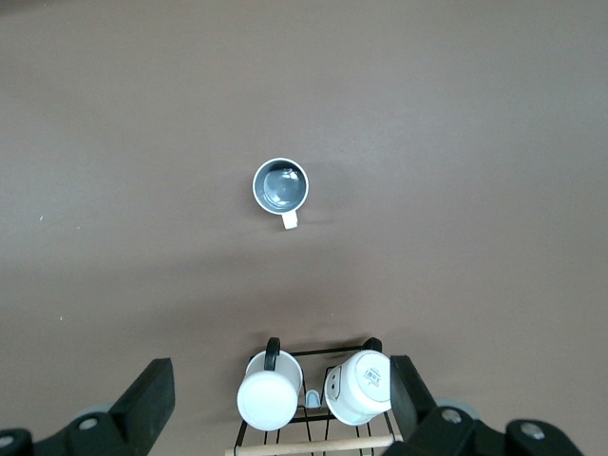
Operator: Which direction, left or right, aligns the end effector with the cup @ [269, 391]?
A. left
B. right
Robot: A
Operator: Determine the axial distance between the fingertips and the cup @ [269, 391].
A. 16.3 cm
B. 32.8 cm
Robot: B
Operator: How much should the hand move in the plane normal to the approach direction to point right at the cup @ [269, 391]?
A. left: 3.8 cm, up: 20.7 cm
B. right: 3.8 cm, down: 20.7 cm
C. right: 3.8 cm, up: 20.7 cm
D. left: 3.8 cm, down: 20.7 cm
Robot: D
